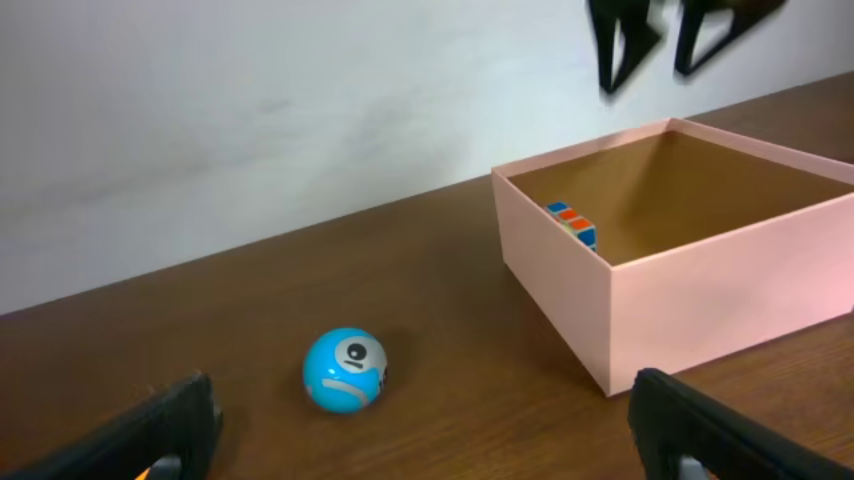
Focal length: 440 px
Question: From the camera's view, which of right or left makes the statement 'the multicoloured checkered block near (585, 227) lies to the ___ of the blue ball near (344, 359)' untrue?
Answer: left

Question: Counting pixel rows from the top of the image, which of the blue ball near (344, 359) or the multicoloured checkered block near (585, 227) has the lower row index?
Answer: the multicoloured checkered block

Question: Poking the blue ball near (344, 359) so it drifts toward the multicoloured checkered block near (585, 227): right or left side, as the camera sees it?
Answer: left

